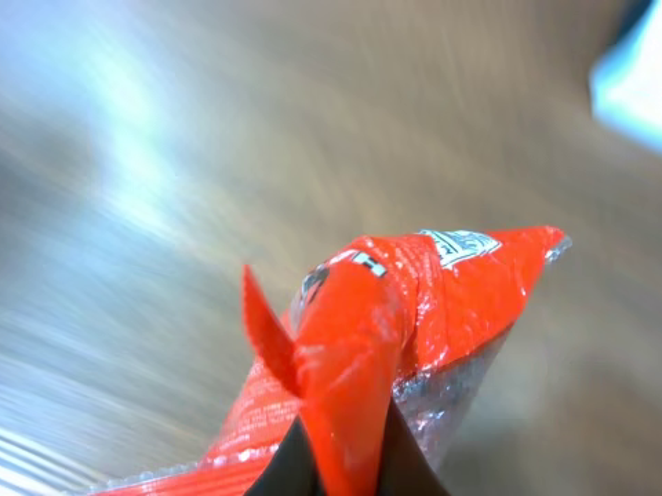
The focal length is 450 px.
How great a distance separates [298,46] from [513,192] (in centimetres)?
16.7

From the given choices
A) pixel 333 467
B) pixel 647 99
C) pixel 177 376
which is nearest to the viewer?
pixel 333 467

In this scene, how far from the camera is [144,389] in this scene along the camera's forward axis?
241 mm

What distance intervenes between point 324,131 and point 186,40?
9.7 centimetres

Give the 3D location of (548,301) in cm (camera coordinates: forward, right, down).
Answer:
(28.5, 14.2, 3.5)

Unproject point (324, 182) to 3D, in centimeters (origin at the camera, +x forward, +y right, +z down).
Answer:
(27.1, -0.3, -3.9)

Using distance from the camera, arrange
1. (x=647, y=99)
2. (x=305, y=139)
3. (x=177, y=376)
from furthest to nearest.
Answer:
(x=647, y=99), (x=305, y=139), (x=177, y=376)

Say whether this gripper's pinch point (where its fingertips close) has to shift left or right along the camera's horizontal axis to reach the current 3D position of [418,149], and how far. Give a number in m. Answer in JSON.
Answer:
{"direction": "right", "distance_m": 0.052}

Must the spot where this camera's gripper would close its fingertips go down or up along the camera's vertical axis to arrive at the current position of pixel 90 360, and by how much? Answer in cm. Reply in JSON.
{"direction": "down", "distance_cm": 2.5}

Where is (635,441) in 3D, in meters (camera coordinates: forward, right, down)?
(0.282, 0.201, 0.128)

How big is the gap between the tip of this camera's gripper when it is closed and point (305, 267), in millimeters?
170

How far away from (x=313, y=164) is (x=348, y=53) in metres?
0.078

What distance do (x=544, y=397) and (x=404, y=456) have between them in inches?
10.03

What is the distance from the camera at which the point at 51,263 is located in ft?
0.791

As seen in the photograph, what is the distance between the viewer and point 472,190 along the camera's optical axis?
28.6 cm

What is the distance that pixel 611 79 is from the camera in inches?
11.62

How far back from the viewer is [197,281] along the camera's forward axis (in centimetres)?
25.2

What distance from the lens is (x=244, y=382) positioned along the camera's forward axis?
9.80 inches

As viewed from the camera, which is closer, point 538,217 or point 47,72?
point 47,72

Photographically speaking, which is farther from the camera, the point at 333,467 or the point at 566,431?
the point at 566,431

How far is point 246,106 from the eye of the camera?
0.882ft

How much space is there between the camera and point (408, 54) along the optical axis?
292 millimetres

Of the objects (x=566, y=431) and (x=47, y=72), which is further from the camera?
(x=566, y=431)

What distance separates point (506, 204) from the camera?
289 mm

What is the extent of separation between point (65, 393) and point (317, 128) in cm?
19.9

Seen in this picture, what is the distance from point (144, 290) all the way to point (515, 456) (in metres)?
0.240

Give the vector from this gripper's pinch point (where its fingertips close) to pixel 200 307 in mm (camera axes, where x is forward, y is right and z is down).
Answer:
(155, -75, -1)
